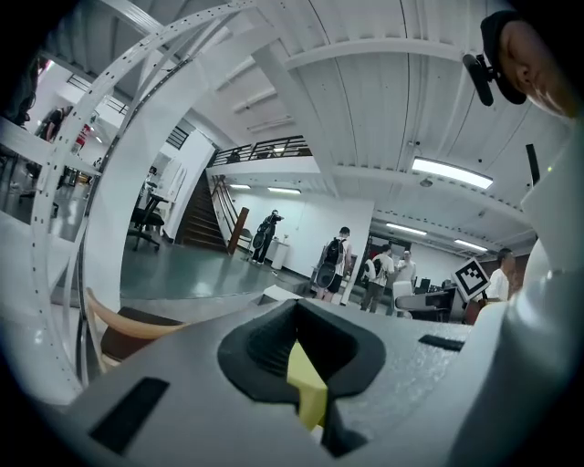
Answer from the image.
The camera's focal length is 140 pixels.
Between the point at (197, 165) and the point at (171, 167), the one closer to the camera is the point at (197, 165).
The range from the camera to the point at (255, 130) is twenty-one feet.
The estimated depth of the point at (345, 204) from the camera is twelve feet.
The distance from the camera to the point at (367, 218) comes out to eleven feet.
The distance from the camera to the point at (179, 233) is seven feet.
